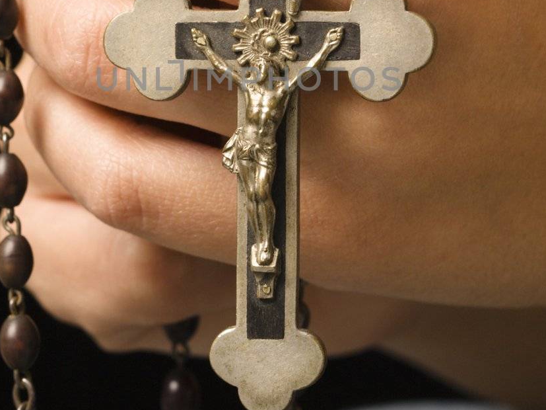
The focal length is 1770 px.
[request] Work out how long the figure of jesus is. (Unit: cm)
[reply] Around 3.9 centimeters.
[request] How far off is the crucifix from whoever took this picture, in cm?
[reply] Around 24.2 centimeters.
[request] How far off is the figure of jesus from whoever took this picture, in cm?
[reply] Around 24.1 centimeters.
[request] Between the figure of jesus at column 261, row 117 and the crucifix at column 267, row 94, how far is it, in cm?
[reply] Around 0.3 centimeters.
